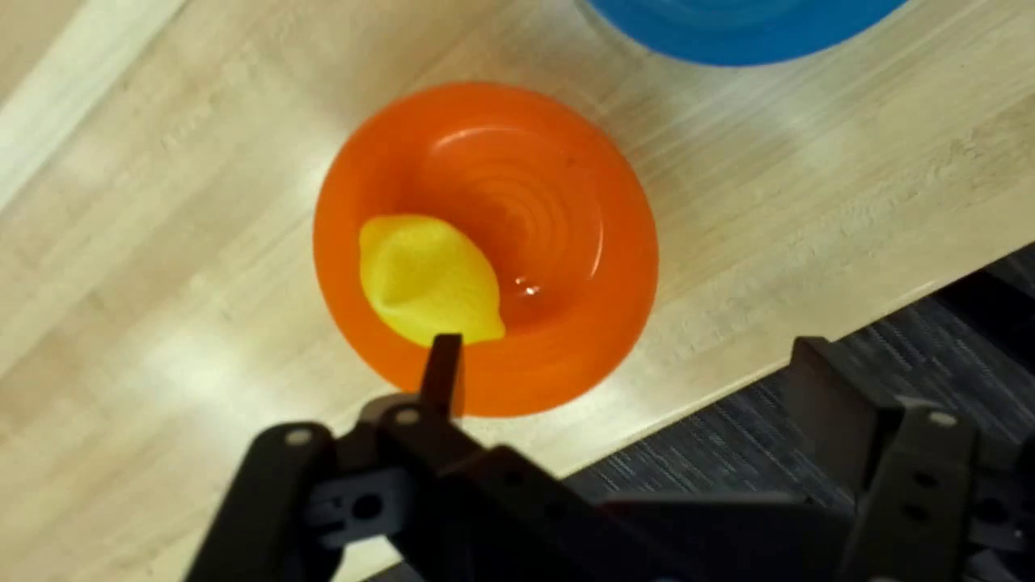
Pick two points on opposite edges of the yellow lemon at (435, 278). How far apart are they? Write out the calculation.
Physical span ≈ 4.8 cm
Endpoints: (361, 285), (495, 273)
Span in pixels = sqrt((495 - 361)^2 + (285 - 273)^2) = 135 px
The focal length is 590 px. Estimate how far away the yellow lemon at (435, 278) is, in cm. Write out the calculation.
Depth = focal length * physical span / span in pixels = 590 * 4.8 / 135 = 21.0 cm
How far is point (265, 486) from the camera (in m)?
0.09
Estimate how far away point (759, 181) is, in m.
0.23
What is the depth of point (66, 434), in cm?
33.0
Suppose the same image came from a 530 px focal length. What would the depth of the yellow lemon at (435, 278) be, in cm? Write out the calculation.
Depth = focal length * physical span / span in pixels = 530 * 4.8 / 135 = 18.8 cm
